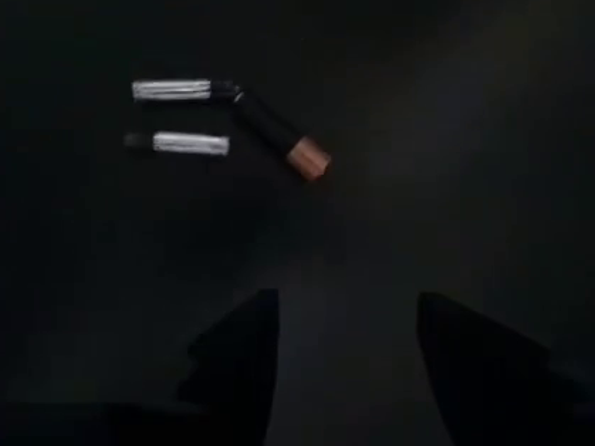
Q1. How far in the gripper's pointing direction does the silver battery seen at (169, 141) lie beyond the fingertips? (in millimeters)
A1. about 102 mm

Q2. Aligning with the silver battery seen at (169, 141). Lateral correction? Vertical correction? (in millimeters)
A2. 68 mm left, then 24 mm up

